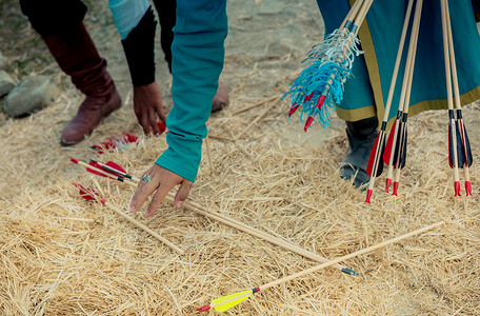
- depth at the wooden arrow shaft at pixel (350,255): 134.2cm
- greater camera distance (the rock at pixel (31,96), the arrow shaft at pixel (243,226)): the rock
